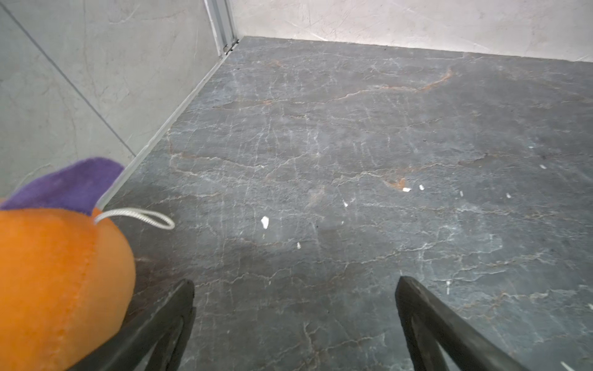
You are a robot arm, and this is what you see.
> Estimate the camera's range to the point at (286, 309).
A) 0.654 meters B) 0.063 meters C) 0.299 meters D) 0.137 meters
D
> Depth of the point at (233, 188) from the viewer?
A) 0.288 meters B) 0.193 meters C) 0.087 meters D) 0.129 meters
B
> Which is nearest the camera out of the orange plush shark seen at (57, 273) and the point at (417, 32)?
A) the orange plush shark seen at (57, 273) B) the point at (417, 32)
A
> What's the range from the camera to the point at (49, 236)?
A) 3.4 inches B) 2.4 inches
A
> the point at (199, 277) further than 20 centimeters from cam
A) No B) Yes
A
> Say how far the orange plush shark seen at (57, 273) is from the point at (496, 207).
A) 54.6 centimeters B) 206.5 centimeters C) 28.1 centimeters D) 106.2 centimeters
C
